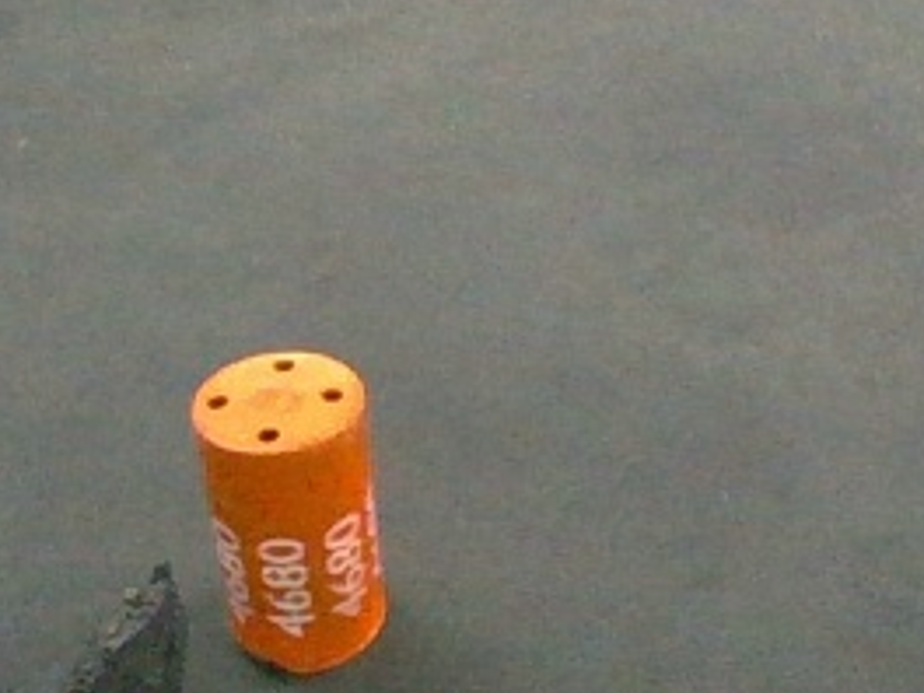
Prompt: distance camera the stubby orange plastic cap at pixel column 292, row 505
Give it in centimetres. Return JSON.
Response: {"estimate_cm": 35.9}

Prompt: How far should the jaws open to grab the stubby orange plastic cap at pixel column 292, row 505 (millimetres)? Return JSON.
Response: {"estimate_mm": 43}

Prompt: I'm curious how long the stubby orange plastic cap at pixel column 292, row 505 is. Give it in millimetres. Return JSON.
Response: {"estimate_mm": 91}

